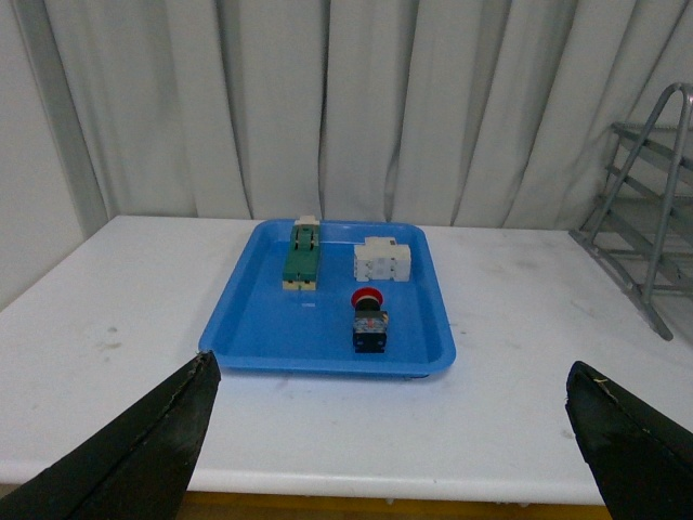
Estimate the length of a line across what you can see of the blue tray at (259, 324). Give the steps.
Physical span ~ 26.1 cm
Edges: (223, 291), (443, 302)
Apparent span = sqrt((443 - 223)**2 + (302 - 291)**2) = 220 px
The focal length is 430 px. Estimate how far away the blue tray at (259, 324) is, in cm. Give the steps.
Depth = focal length * physical span / apparent span = 430 * 26.1 / 220 = 51.0 cm
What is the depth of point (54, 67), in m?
0.598
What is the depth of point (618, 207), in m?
0.638
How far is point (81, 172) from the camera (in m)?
0.667
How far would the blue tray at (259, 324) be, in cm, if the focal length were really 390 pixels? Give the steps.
Depth = focal length * physical span / apparent span = 390 * 26.1 / 220 = 46.3 cm
